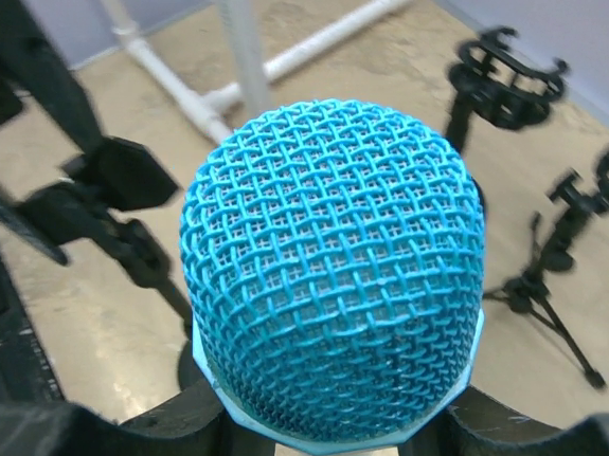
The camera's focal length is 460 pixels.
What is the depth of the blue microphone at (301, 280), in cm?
7.3
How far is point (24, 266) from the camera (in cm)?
54.6
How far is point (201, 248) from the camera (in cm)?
7.1
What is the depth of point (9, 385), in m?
0.479
